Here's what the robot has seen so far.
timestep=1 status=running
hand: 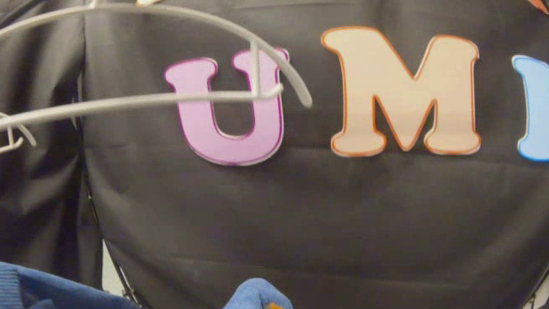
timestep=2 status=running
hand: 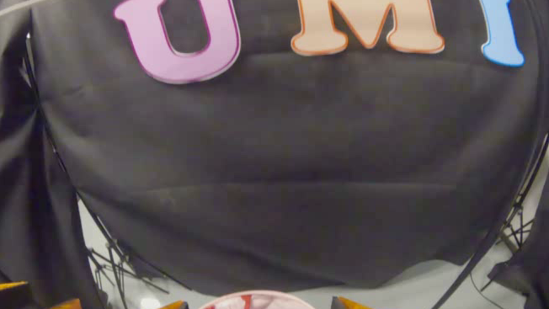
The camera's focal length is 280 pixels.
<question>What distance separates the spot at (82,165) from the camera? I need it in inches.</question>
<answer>That's 25.1in.</answer>
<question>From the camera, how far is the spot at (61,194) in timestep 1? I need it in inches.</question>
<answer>Approximately 22.3in.</answer>
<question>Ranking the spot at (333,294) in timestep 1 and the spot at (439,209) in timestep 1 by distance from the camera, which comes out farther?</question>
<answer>My answer is the spot at (333,294) in timestep 1.</answer>
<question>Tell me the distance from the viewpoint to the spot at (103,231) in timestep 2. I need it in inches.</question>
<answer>It's 32.5in away.</answer>
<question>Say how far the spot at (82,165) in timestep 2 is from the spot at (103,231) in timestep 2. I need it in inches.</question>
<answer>Around 14.4in.</answer>
